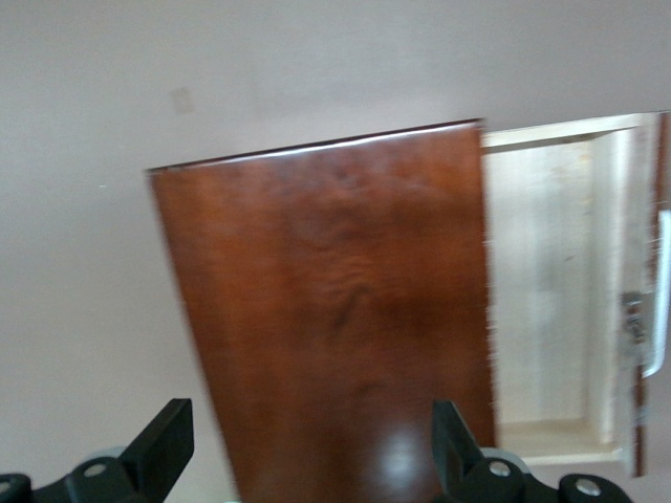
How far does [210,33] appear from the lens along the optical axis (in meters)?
0.474

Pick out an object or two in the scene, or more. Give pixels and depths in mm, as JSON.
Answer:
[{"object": "open drawer", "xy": [540, 305], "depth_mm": 396}]

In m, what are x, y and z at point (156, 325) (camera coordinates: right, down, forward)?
(-0.270, 0.103, 0.601)

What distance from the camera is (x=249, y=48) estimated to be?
47.4cm

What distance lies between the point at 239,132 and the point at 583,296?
42.3 centimetres

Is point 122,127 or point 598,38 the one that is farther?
point 122,127

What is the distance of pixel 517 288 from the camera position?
0.393 meters

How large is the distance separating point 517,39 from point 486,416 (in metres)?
0.391

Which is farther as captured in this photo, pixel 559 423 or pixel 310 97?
pixel 310 97

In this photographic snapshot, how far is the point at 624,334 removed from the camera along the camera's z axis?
13.49 inches

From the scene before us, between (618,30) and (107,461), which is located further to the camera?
(618,30)

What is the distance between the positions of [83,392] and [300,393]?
492 mm

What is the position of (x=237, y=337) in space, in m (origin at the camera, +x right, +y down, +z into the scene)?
(-0.087, 0.070, 0.350)

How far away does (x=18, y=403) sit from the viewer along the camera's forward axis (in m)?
0.677

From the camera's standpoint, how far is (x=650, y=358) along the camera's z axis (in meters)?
0.346

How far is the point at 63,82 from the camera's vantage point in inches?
20.10

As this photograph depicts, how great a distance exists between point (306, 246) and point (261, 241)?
3.6 cm

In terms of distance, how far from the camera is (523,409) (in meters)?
0.431
